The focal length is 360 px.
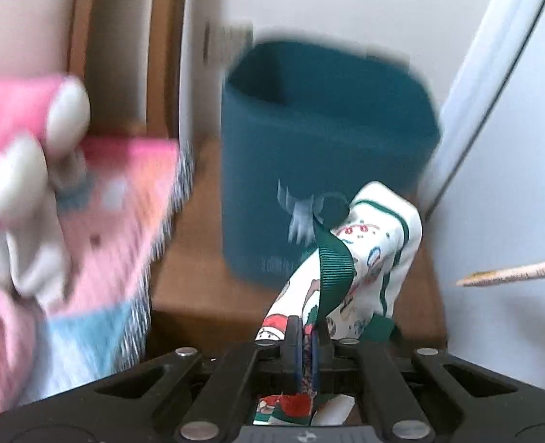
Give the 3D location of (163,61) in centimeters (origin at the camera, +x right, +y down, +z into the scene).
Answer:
(-16.5, -23.7, 48.0)

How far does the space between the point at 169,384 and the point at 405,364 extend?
0.207 ft

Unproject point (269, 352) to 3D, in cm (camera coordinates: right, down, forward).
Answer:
(-0.1, 3.7, 9.8)

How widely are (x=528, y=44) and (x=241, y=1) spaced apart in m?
0.478

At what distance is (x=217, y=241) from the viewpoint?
544 millimetres

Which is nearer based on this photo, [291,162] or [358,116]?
[291,162]

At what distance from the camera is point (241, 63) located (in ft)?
1.144

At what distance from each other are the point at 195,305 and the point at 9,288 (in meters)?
0.266

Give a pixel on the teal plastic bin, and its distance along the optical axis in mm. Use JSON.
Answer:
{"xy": [324, 149], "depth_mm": 283}

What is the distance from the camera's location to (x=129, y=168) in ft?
1.933

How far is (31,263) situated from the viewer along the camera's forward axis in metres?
0.396

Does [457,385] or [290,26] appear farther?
[290,26]

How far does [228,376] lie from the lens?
7.8 centimetres

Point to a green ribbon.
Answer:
(336, 270)

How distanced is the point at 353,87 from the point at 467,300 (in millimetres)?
426

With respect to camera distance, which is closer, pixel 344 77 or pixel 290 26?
pixel 344 77

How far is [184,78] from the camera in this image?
61.9cm

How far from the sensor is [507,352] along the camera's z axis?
1.407 ft

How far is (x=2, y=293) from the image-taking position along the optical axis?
35.5 cm
